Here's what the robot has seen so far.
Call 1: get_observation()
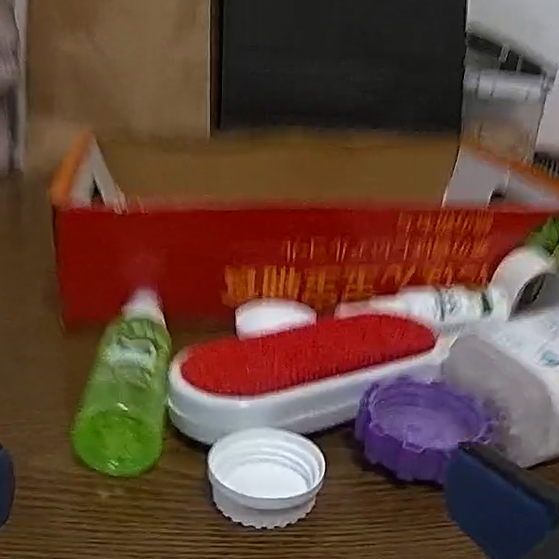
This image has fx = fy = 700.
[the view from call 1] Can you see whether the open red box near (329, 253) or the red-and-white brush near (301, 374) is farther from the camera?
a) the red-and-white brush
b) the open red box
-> b
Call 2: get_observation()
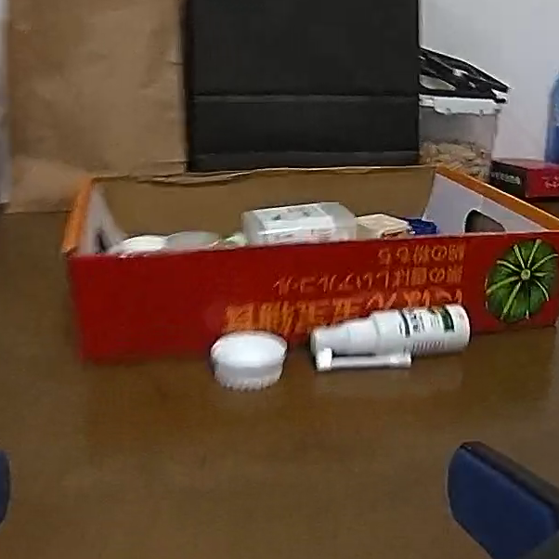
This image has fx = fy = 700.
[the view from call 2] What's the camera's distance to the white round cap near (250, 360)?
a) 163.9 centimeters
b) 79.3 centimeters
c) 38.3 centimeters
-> c
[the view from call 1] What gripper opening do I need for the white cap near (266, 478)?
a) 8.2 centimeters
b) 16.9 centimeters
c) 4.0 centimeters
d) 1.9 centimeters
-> c
